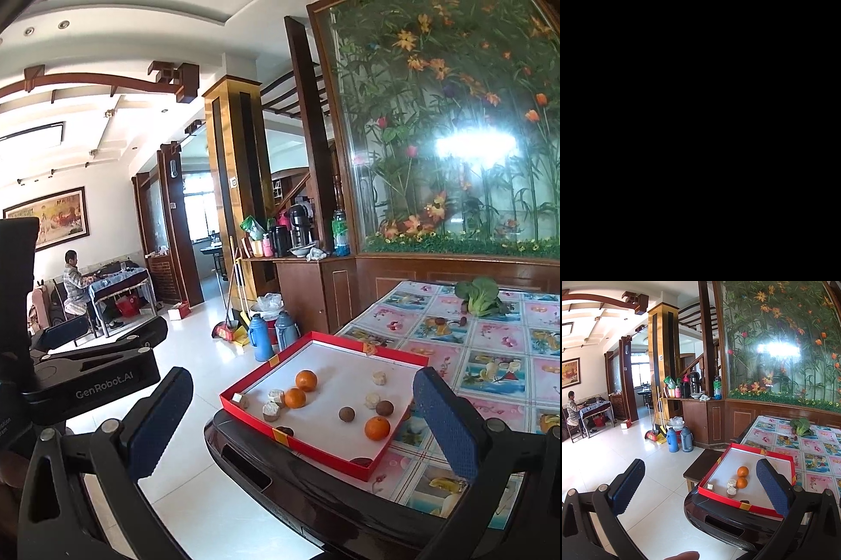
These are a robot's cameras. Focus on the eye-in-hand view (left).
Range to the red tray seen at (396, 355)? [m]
0.45
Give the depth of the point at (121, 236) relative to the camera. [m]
4.42
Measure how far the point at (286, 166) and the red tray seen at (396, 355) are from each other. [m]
6.18
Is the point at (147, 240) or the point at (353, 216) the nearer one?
point at (353, 216)
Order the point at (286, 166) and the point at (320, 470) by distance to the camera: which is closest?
point at (320, 470)
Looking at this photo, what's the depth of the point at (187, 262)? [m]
3.77
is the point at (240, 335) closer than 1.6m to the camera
No
